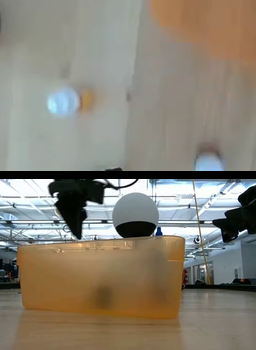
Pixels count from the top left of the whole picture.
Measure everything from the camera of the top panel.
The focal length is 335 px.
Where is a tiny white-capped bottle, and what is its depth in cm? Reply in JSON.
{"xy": [208, 170], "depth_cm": 21.5}
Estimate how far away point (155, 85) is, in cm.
24.3
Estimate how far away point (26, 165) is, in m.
0.265
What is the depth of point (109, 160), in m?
0.256
